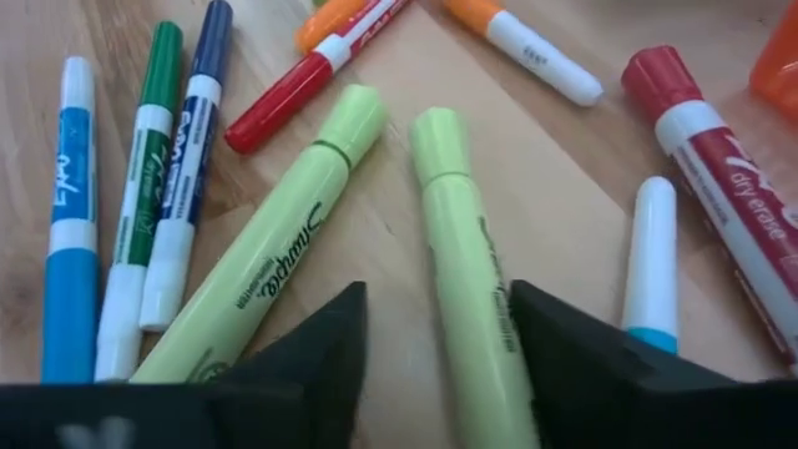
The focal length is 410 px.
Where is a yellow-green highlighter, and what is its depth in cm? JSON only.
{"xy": [468, 287], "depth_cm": 8.8}
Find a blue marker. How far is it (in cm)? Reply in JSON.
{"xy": [69, 237], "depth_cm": 10.4}
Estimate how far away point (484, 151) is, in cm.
12.1
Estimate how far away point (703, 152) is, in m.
0.106
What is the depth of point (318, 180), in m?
0.102
